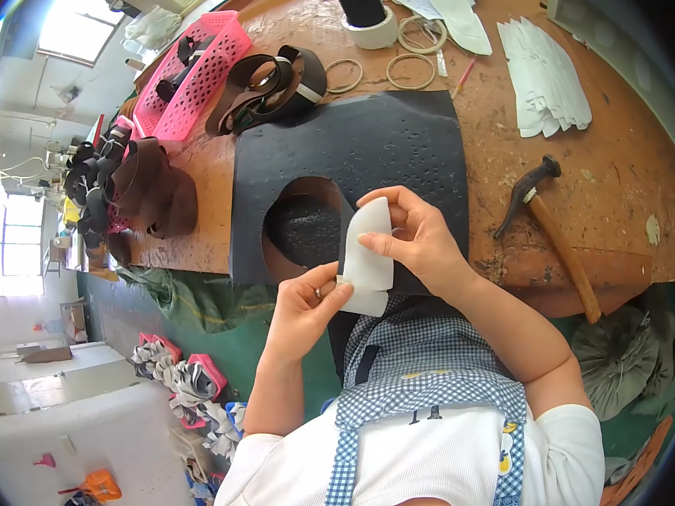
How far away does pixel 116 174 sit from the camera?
0.40 m

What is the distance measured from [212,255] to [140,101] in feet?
2.08

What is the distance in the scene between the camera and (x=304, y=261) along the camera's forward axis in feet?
1.33

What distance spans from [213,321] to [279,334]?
787 mm

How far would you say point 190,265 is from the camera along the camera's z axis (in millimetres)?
551

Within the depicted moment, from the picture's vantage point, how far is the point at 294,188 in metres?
0.38

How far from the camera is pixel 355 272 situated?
0.28 m

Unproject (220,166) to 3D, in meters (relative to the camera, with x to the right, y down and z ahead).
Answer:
(-0.257, -0.194, 0.512)

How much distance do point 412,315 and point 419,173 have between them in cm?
25.5

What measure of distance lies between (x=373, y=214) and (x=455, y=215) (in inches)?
5.12

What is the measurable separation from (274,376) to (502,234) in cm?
34.7

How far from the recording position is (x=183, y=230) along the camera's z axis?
0.53 meters

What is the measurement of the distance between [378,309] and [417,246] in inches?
4.14

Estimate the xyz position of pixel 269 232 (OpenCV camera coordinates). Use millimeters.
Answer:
(-116, -35, 434)

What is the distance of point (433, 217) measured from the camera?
24.3 cm

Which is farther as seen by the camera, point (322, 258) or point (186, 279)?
point (186, 279)

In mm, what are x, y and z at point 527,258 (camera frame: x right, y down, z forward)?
(261, 6, 284)

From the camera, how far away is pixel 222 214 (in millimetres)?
505

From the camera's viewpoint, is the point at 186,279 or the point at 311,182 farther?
the point at 186,279

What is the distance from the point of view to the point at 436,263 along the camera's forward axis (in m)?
0.23
